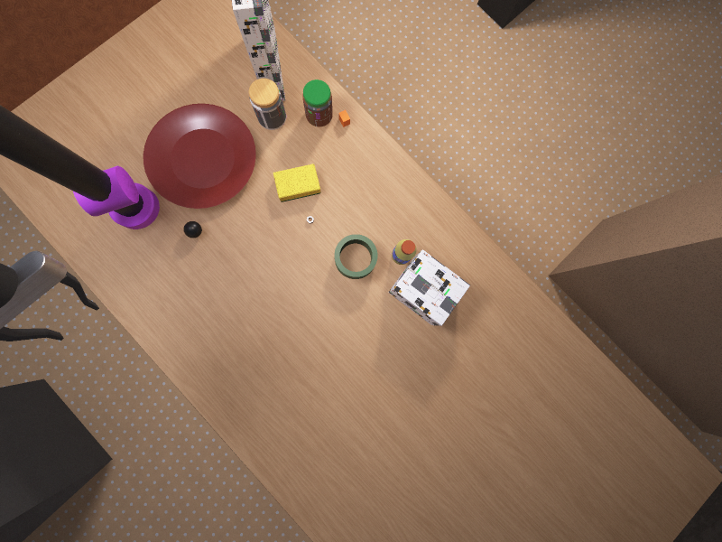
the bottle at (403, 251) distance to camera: 828 mm.
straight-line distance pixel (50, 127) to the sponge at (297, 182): 625 mm.
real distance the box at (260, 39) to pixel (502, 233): 1222 mm.
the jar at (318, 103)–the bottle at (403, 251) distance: 391 mm.
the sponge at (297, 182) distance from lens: 909 mm.
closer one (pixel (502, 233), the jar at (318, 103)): The jar at (318, 103).
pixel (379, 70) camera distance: 1695 mm.
